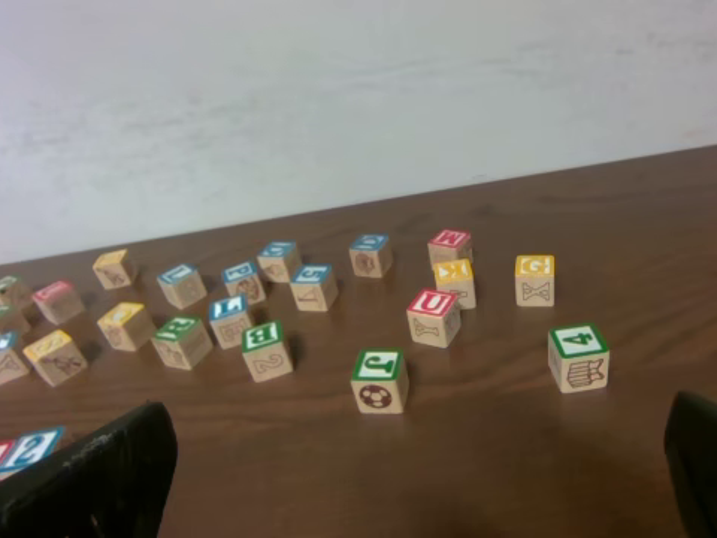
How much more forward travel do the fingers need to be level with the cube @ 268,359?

22.5 cm.

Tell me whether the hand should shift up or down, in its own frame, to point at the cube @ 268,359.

Down.

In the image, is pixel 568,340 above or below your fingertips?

Above.

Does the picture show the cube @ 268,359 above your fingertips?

Yes.

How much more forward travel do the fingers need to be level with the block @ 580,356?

17.8 cm.

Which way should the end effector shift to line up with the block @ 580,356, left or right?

Right.

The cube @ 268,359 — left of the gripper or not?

Yes.

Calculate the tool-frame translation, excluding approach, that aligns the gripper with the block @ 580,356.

Right 10.4 cm, then down 10.3 cm.

